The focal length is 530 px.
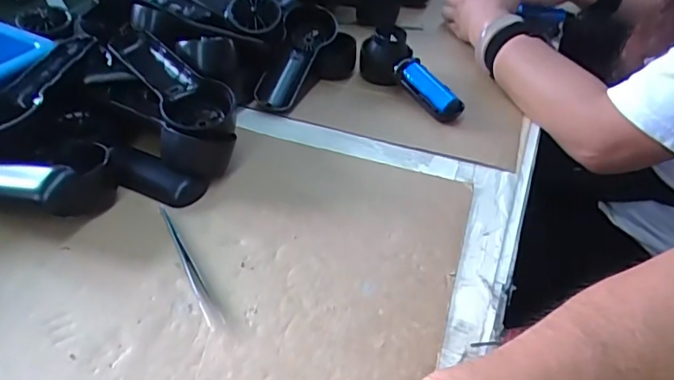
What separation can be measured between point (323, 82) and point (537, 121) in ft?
0.800

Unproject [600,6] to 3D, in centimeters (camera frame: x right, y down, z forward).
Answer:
(37.2, -25.8, 75.0)

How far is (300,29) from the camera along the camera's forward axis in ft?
2.108

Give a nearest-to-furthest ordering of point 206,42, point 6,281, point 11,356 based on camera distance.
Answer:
1. point 11,356
2. point 6,281
3. point 206,42

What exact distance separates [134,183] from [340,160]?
18.6 cm

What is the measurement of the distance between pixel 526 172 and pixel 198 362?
340 mm

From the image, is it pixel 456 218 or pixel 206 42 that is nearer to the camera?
pixel 456 218

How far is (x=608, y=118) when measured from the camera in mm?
502

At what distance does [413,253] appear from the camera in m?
0.408

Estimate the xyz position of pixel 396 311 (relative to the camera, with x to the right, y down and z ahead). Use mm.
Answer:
(41, 83, 364)

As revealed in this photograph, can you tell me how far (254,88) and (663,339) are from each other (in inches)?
16.72

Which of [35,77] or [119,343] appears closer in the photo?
[119,343]

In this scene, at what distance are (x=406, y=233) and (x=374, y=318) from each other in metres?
0.092

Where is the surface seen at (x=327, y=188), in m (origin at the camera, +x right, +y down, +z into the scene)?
(-0.009, -0.001, 0.468)

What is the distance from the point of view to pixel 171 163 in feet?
1.464

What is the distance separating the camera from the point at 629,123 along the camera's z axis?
1.609 ft

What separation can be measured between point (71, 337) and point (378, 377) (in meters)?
0.192

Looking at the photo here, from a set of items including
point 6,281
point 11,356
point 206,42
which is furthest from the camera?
point 206,42

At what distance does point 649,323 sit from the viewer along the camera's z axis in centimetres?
27.5

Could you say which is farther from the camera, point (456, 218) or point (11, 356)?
point (456, 218)

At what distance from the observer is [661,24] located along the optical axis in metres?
0.493

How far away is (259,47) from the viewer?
56.7 cm

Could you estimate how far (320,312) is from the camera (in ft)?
1.175
